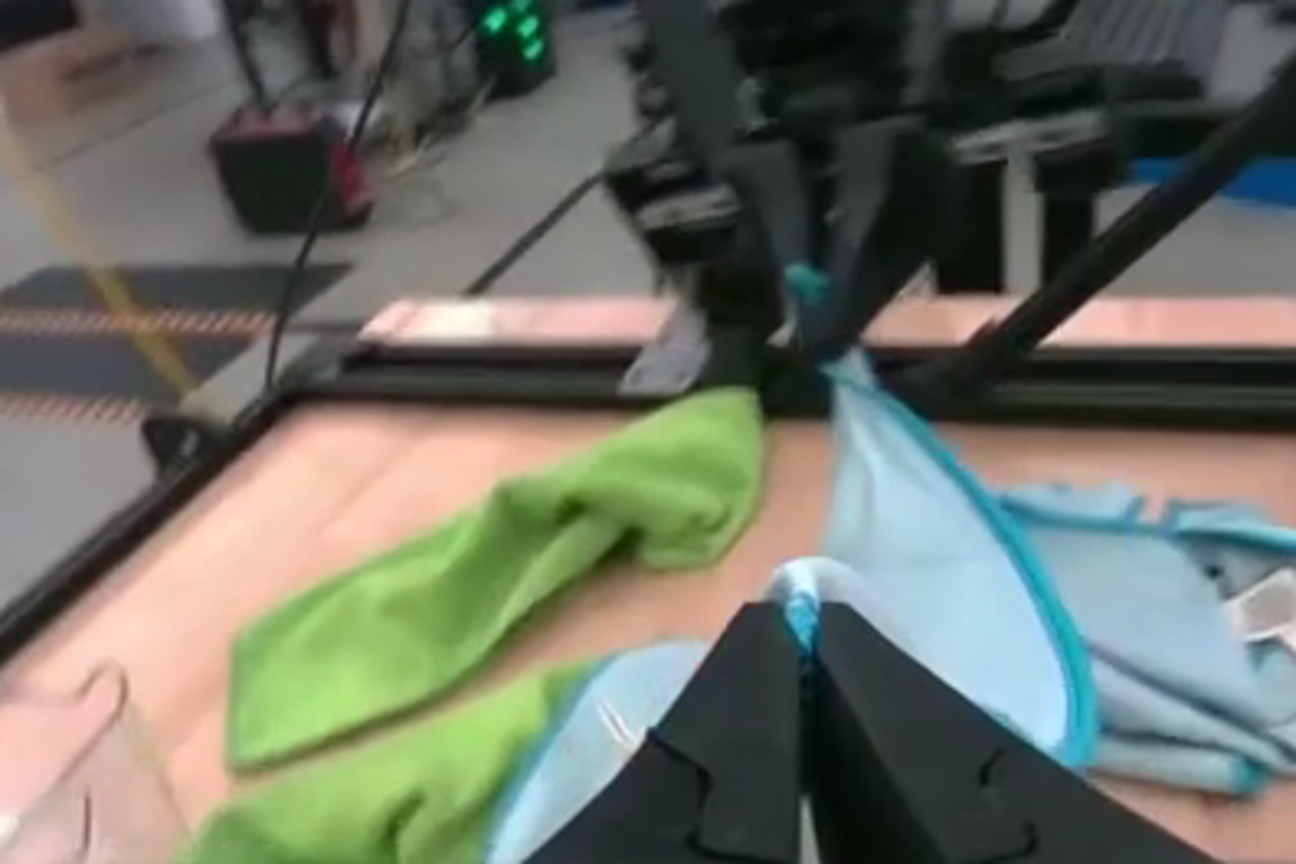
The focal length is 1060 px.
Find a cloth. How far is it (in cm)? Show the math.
Pixel: (400, 626)
Edge pixels: (229, 709), (763, 445)
Apparent size = √((763 − 229)² + (709 − 445)²) = 596 px
True size ≈ 32.6 cm
Distance = focal length × true size ÷ apparent size = 1060 × 32.6 ÷ 596 = 58.0 cm
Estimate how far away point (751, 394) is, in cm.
68.9
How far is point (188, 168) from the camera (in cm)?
452.7
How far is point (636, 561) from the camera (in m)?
0.595
